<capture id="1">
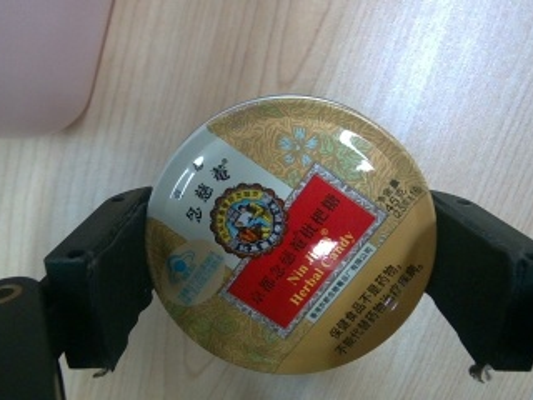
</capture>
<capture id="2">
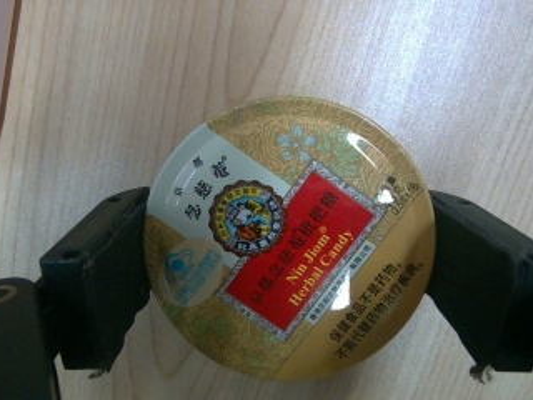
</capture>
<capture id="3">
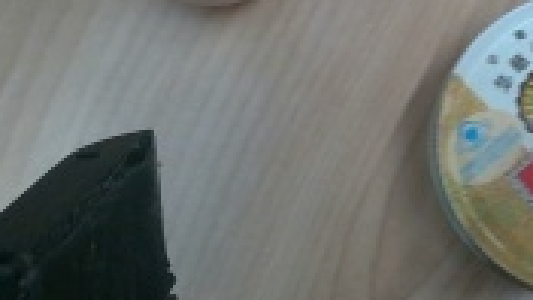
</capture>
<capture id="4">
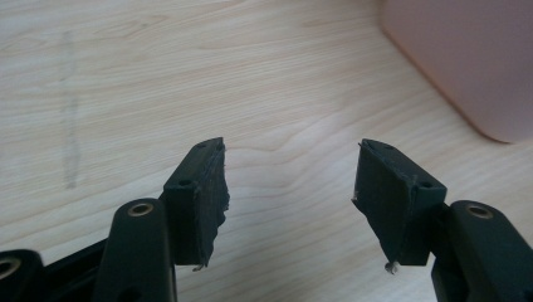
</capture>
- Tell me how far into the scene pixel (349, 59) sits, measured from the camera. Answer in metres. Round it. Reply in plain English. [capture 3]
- About 0.17 meters.
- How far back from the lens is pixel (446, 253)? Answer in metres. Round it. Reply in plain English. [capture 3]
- The camera is 0.16 meters from pixel (446, 253).
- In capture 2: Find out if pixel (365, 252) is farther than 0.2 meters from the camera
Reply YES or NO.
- NO
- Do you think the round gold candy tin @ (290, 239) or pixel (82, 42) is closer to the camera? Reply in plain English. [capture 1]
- The nearer one is the round gold candy tin @ (290, 239).
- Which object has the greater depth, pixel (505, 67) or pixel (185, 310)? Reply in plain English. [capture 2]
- Farther: pixel (505, 67)
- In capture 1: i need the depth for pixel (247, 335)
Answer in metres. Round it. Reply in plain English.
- I'd say 0.09 meters.
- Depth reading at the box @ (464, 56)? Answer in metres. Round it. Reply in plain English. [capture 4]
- About 0.17 meters from the camera.
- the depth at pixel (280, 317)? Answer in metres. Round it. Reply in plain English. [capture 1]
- Depth: 0.09 meters.
